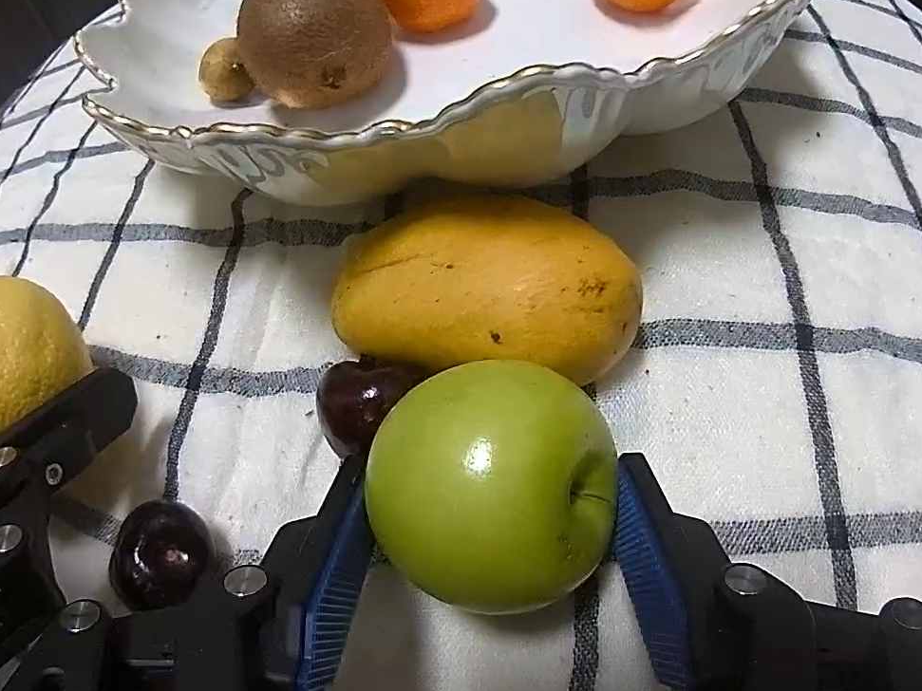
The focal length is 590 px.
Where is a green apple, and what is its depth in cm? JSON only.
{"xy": [491, 468], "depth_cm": 8.9}
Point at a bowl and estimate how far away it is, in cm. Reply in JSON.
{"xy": [522, 91], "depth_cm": 10.3}
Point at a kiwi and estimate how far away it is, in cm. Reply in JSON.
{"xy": [317, 31], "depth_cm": 16.8}
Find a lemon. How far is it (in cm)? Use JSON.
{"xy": [6, 344], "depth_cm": 10.6}
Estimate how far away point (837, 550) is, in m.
0.113
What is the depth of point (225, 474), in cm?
14.1
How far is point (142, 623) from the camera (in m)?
0.066
